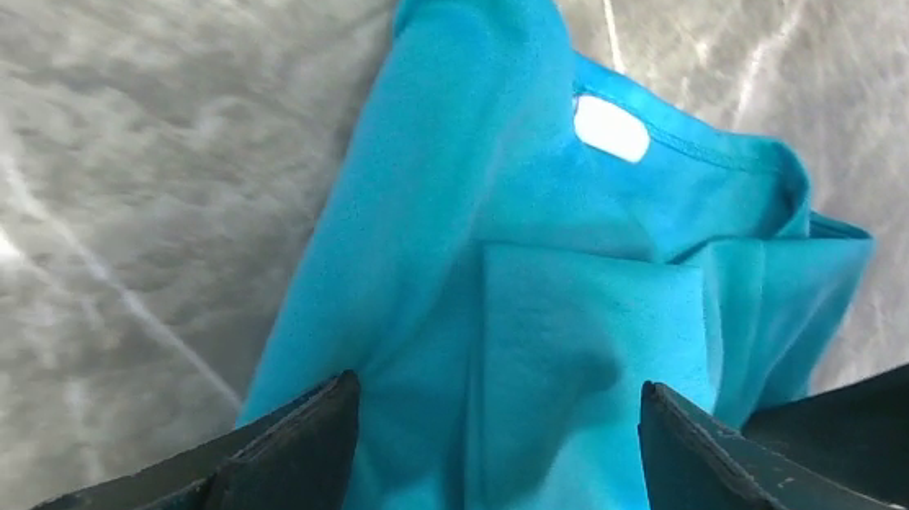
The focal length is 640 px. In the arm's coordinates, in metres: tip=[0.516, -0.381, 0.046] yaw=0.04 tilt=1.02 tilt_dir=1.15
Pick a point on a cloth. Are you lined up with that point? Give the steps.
Cloth: at (502, 272)
Where the gripper would land if it went straight down: (473, 387)
Error right in the picture ≈ 0.006 m
Error up in the picture ≈ 0.029 m
Picture right, in the arm's axes = (cos(yaw), sin(yaw)) = (cos(0.04), sin(0.04)) = (0.999, 0.040)
Picture up, in the arm's axes = (-sin(yaw), cos(yaw)) = (-0.040, 0.999)
Move = error right * picture right + error up * picture up = 0.006 * (0.999, 0.040) + 0.029 * (-0.040, 0.999) = (0.005, 0.029) m
Target = tip + move = (0.516, -0.381) + (0.005, 0.029) = (0.521, -0.352) m
Length of the move = sqrt(0.005^2 + 0.029^2) = 0.029 m
Lined up (within 0.02 m)? 0.029 >= 0.02, so no
